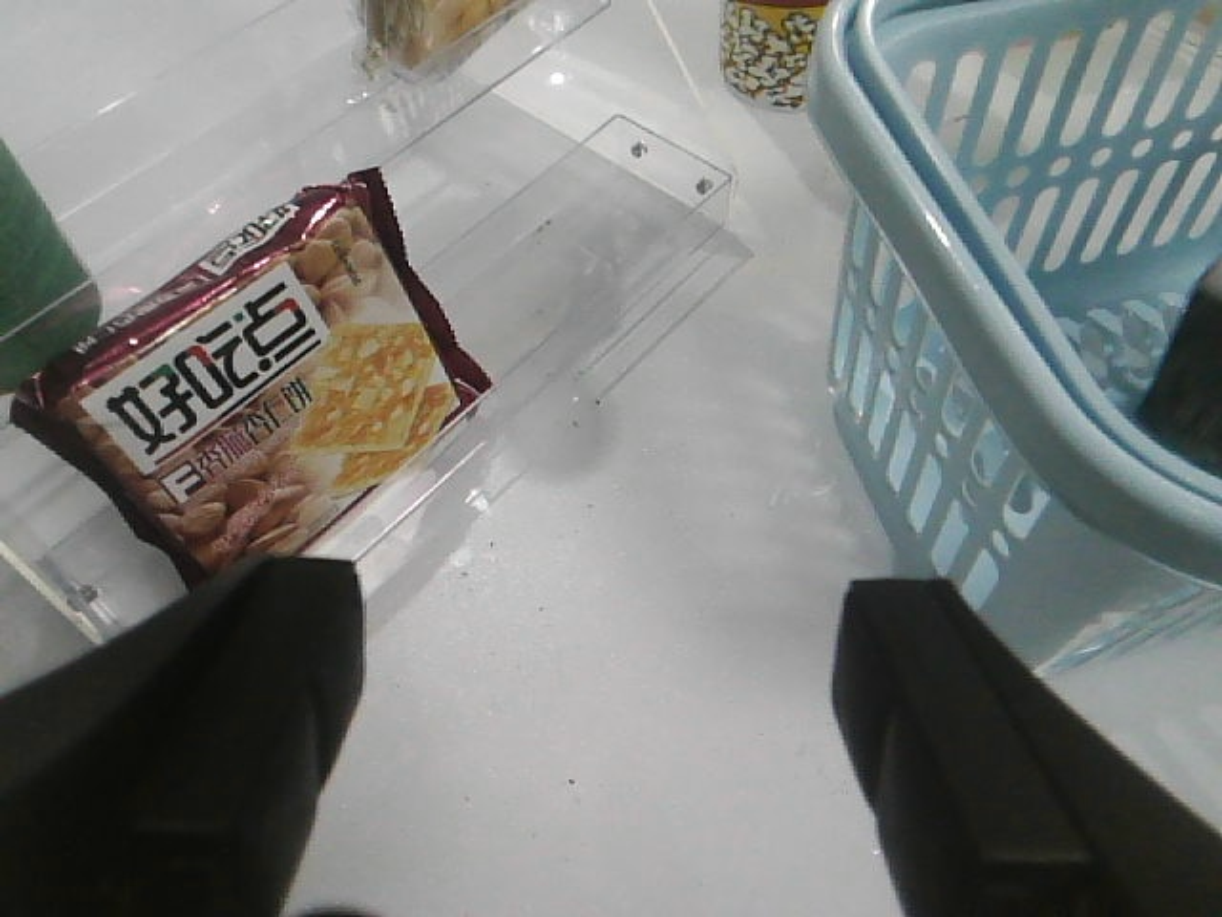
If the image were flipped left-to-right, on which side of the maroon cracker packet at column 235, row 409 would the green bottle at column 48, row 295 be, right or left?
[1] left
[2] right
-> 2
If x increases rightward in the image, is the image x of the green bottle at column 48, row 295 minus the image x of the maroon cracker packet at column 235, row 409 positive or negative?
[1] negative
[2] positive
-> 1
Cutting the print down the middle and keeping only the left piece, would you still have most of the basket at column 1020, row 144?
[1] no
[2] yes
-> 1
